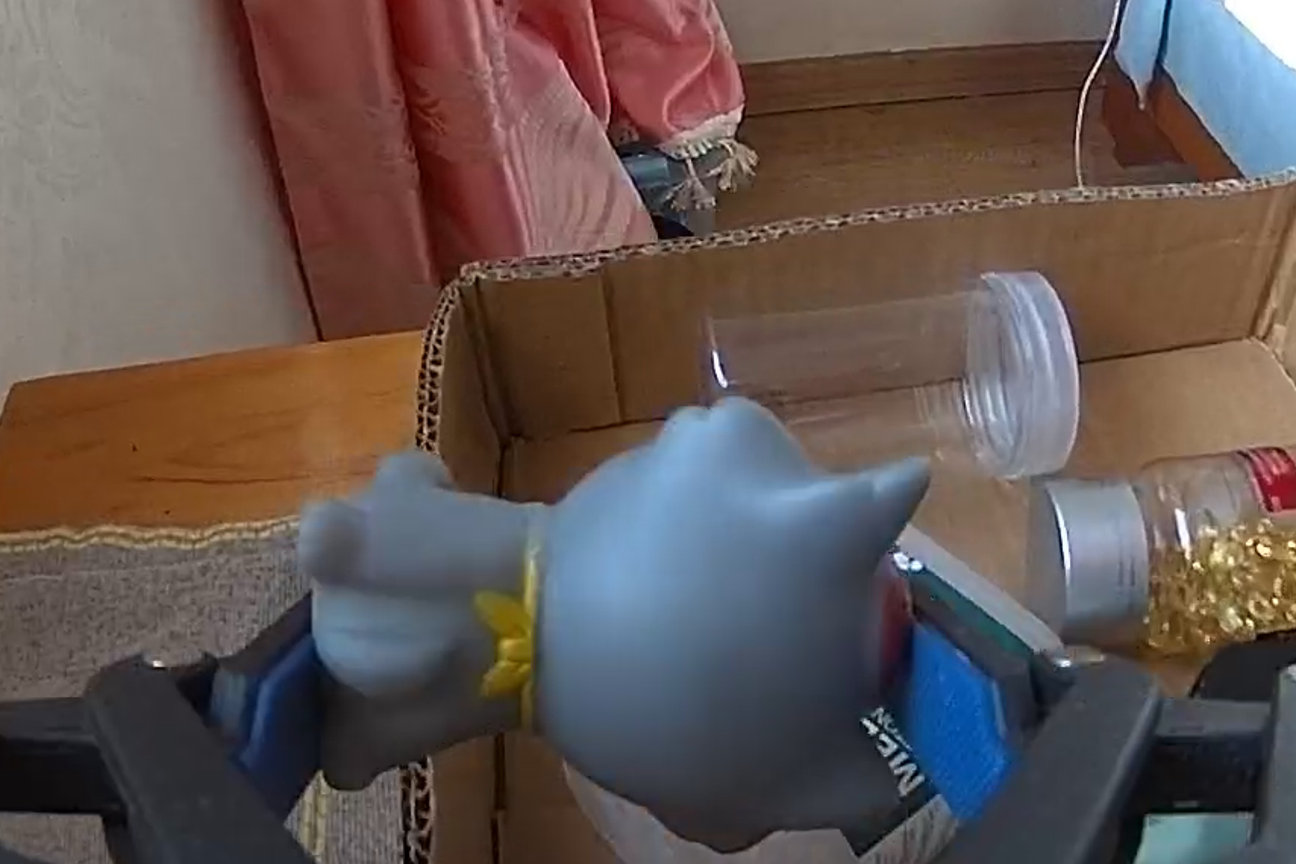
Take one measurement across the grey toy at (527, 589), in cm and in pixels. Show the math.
Physical size ~ 6.4 cm
Edges: (300, 552), (883, 649)
Apparent size = sqrt((883 - 300)**2 + (649 - 552)**2) = 591 px
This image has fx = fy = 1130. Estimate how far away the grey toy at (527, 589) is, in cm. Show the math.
Depth = focal length * physical size / apparent size = 1130 * 6.4 / 591 = 12.2 cm
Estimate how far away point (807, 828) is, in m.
0.125
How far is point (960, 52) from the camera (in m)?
1.407
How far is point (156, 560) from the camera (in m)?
0.299
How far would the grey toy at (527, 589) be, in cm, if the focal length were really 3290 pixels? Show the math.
Depth = focal length * physical size / apparent size = 3290 * 6.4 / 591 = 35.6 cm
